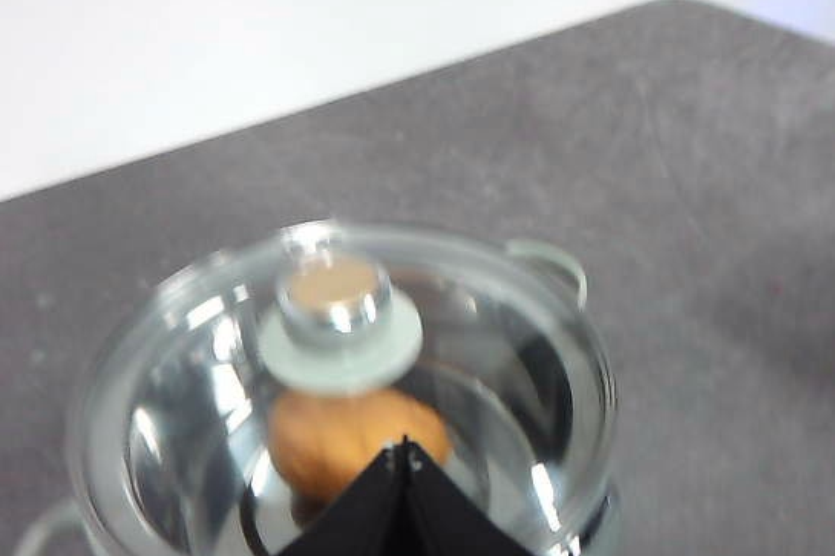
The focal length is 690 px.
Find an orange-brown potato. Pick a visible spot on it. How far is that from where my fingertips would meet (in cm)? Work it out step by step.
Where the fingertips would meet: at (401, 466), depth ~ 13.3 cm
Orange-brown potato: at (357, 437), depth ~ 34.6 cm
Forward = object depth - fingertip depth = 34.6 - 13.3 = 21.3 cm
Right of the fingertips ~ -2.2 cm
Down from the fingertips ~ 2.9 cm
Straight-line distance = sqrt(forward**2 + right**2 + down**2) = sqrt(21.3**2 + (-2.2)**2 + 2.9**2) = 21.6 cm
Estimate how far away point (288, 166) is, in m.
0.732
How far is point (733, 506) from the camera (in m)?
0.410
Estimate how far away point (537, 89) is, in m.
0.828
